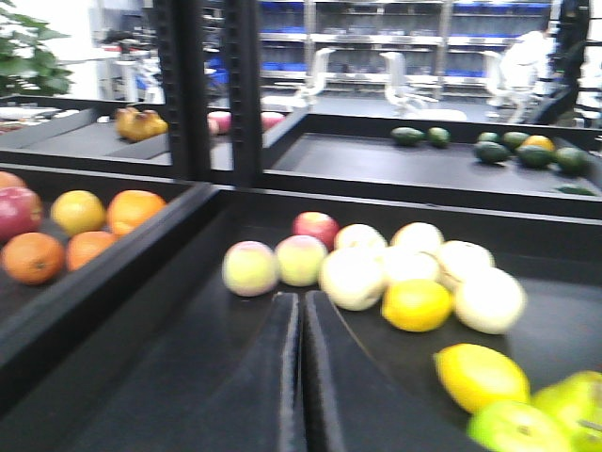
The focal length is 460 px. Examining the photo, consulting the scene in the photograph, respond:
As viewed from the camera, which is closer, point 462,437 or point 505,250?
point 462,437

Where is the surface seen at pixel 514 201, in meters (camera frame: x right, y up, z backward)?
(0.400, 0.019, -0.868)

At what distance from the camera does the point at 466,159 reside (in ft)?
4.388

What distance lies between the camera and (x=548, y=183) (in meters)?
1.151

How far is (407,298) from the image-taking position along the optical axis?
1.867ft

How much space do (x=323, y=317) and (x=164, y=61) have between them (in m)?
0.852

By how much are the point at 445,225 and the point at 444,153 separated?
63.9 cm

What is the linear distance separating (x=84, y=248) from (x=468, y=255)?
534 mm

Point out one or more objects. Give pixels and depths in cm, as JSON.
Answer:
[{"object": "divider", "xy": [123, 273], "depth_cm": 58.8}]

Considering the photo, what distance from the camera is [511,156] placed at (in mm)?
1375

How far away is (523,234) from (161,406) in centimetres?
62.3

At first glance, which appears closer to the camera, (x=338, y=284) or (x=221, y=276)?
(x=338, y=284)

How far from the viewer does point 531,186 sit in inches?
43.89

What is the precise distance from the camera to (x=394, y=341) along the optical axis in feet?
1.867

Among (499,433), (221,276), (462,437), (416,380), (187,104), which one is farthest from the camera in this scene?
(187,104)

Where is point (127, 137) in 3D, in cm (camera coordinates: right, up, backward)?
(-55.5, 24.0, -150.9)

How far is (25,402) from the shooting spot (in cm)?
44.7

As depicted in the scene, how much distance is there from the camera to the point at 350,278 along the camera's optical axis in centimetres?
60.0
